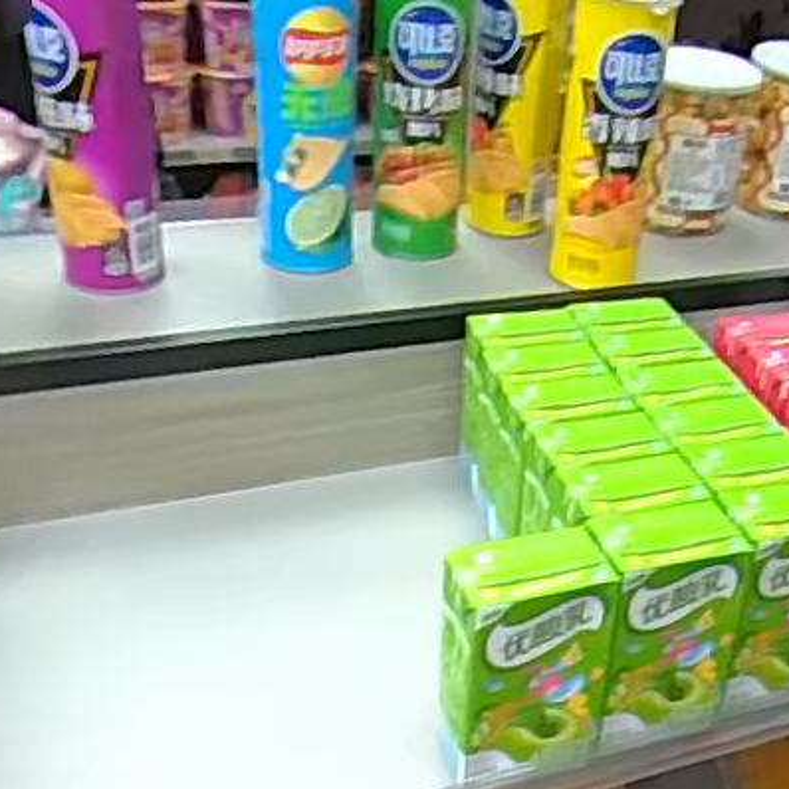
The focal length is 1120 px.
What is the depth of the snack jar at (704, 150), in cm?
94.2
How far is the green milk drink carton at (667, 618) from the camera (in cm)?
51.7
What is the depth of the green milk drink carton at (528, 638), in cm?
48.3
